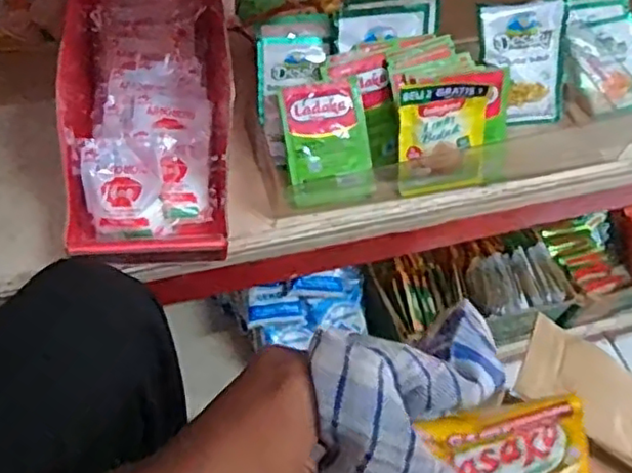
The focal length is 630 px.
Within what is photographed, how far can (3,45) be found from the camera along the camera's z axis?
516 millimetres

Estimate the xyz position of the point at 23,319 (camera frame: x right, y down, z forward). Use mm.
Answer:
(-179, 51, 375)

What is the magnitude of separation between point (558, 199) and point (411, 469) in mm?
357

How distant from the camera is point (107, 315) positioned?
1.305ft

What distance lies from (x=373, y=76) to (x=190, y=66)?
0.15m

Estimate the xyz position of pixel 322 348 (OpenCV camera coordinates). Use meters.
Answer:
(0.001, 0.045, 0.273)

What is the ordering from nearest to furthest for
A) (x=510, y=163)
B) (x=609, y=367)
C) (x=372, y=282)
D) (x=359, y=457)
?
(x=359, y=457) < (x=510, y=163) < (x=609, y=367) < (x=372, y=282)

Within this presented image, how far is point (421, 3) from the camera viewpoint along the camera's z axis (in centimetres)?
50.1

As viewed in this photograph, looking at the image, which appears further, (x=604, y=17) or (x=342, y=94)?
(x=604, y=17)

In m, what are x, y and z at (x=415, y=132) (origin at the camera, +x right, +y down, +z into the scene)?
(0.074, -0.081, 0.490)

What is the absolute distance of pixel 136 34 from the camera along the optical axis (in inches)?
19.62

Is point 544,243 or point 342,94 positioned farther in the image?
point 544,243

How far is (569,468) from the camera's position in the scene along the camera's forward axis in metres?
0.32

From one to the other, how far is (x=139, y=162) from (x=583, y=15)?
0.43m

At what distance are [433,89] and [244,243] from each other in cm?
18.2

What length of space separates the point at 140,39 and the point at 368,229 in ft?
0.80

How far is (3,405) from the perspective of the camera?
1.188 ft

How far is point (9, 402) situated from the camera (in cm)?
36.4

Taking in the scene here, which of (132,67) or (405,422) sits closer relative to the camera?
(405,422)

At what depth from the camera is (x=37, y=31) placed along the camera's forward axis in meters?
0.53

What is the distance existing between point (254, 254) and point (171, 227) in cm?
6.9

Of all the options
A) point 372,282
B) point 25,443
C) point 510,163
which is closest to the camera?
point 25,443

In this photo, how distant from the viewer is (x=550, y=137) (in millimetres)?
573
